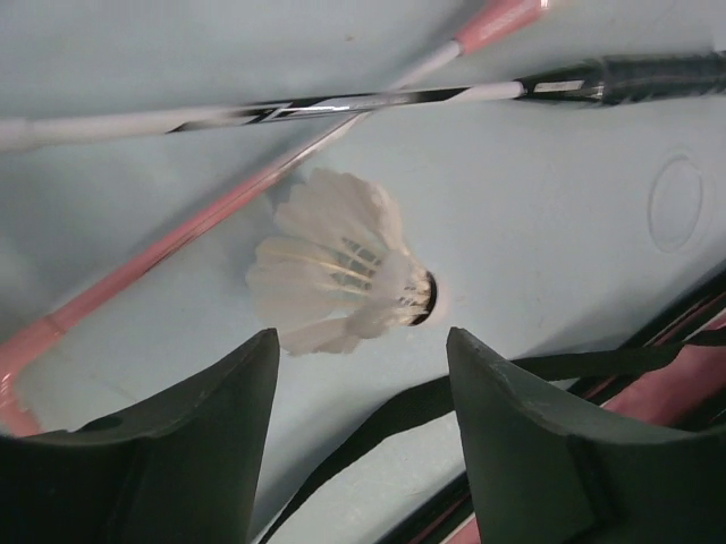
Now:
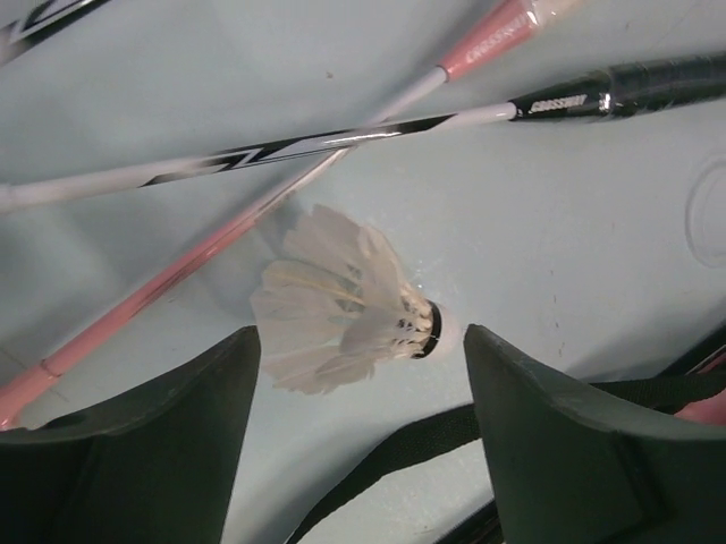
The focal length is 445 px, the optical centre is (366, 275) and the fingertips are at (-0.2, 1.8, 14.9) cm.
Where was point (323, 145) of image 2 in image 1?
[347, 107]
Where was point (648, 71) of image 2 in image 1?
[634, 64]
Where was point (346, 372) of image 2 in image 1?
[347, 339]
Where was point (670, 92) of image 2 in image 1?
[650, 86]
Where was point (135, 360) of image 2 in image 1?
[143, 321]
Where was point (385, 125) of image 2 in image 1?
[403, 92]
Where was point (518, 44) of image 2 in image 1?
[526, 26]
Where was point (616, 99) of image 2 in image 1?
[607, 87]
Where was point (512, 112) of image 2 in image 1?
[517, 91]
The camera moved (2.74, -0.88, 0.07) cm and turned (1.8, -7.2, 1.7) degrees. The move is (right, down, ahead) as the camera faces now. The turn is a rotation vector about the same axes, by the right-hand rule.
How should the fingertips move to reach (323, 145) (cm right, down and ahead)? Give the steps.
Match in image 1: (347, 107)
Lens distortion: small
With the camera's turn undone = (347, 107) rotated by (-1.8, 7.2, -1.7) degrees = (398, 122)
Disparity in x = 398 - 323 = 75 px
Pixels from centre = 398 - 366 = 32 px
Depth = (focal length * move right - pixels from centre * move ahead) / disparity = (445 * 2.74 - 32 * 0.07) / 75 = (1219.3 - 2.24) / 75 = 1217.06 / 75 = 16.2 cm
Right of the camera = (x - centre x) * depth / focal length = (323 - 366) * 16.2 / 445 = -1.6 cm
Down from the camera = (y - centre y) * depth / focal length = (145 - 275) * 16.2 / 445 = -4.7 cm
Offset = (right, down, depth) - fingertips = (-1.6, -4.7, 16.2) - (-0.2, 1.8, 14.9) = (-1.4, -6.5, 1.3) cm
Between the fingers? no
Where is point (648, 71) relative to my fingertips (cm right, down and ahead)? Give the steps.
Match in image 1: (634, 64)
Lens distortion: small
With the camera's turn undone = (634, 64) rotated by (-1.8, 7.2, -1.7) degrees = (705, 54)
Disparity in x = 705 - 648 = 57 px
Pixels from centre = 705 - 366 = 339 px
Depth = (focal length * move right - pixels from centre * move ahead) / disparity = (445 * 2.74 - 339 * 0.07) / 57 = (1219.3 - 23.73) / 57 = 1195.57 / 57 = 21.0 cm
Right of the camera: about 13.4 cm
Down from the camera: about -9.8 cm
Offset = (right, down, depth) - fingertips = (13.4, -9.8, 21.0) - (-0.2, 1.8, 14.9) = (13.6, -11.6, 6.1) cm
Between the fingers? no
